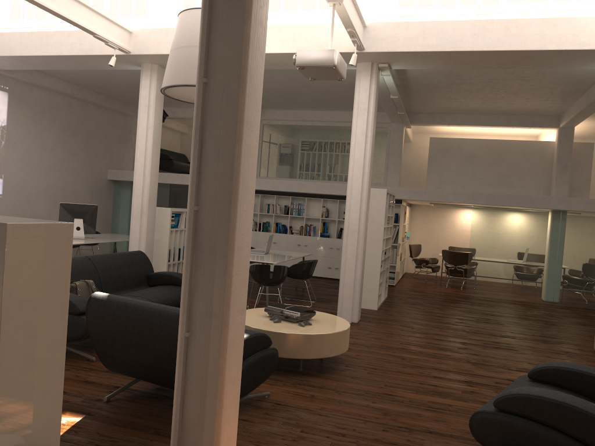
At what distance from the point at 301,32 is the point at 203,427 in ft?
24.8

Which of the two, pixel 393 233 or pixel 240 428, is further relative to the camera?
pixel 393 233

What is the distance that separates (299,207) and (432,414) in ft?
36.7

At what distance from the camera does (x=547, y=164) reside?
50.2 feet

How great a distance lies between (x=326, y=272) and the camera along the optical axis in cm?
1613

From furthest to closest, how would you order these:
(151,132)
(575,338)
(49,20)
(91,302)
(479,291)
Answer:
(479,291), (49,20), (151,132), (575,338), (91,302)

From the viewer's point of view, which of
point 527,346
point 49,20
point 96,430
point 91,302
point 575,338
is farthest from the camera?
point 49,20

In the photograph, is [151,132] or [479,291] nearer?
[151,132]

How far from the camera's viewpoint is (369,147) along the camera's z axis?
9855mm

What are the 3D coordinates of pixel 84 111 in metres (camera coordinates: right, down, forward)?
(-6.81, -3.58, 16.48)

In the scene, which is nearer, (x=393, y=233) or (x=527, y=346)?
(x=527, y=346)

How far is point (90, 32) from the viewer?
9.36 m

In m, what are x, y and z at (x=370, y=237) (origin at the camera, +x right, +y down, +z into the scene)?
(1.63, 0.32, 11.52)

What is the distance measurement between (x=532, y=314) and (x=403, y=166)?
8.68 meters

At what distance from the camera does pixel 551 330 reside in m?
10.7

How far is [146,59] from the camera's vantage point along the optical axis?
1080cm

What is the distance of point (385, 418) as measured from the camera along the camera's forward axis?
17.7ft

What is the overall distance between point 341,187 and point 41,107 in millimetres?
8974

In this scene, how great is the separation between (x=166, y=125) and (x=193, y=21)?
14.2m

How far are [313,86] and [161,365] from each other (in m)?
10.1

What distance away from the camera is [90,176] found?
1701 cm

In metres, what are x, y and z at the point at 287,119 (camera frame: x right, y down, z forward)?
(-0.34, -3.40, 16.99)

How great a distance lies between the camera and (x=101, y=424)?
187 inches
